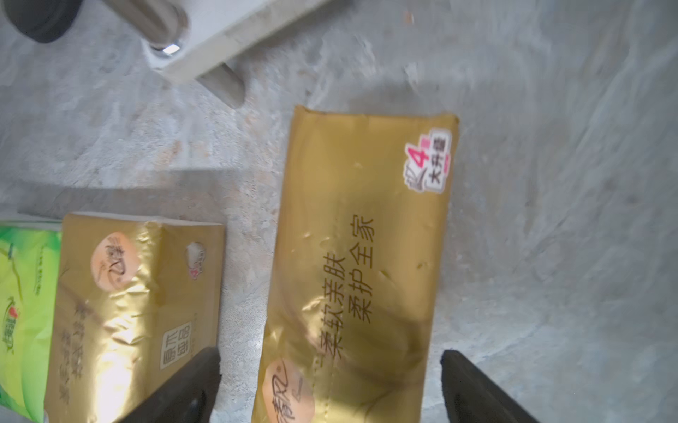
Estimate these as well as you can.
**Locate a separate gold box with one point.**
(359, 238)

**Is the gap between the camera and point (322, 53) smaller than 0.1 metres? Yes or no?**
No

